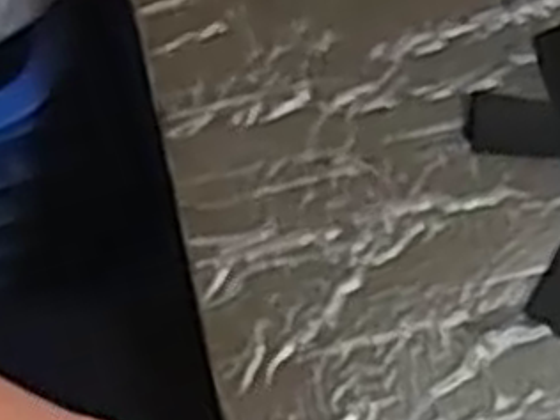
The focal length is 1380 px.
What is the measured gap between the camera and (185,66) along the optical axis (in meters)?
0.42

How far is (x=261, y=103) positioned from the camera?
1.367 ft

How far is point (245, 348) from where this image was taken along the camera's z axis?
0.40 m

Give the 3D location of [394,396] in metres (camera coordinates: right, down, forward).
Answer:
(0.033, 0.053, 0.391)

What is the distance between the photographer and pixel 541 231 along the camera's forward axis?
1.309 ft

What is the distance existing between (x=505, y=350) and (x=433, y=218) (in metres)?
0.04

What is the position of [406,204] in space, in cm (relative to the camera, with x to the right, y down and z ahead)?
(3.7, -0.2, 40.3)

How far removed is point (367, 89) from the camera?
41.6cm

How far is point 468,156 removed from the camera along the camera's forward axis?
0.41 m

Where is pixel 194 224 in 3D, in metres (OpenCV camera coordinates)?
(-0.025, 0.004, 0.404)

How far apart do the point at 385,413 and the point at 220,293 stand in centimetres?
5.9

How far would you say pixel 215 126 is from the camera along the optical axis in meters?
0.41

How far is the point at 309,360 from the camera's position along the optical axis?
1.290ft

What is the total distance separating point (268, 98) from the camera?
41.7cm
